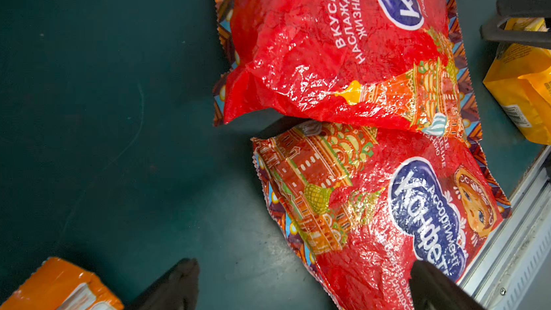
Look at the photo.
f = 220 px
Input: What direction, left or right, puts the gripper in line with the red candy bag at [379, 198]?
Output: right
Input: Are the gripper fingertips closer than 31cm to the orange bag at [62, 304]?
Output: yes
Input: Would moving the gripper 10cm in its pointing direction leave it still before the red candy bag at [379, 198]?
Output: no
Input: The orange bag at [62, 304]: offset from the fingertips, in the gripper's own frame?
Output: left by 14.0cm, down by 4.5cm and forward by 1.4cm
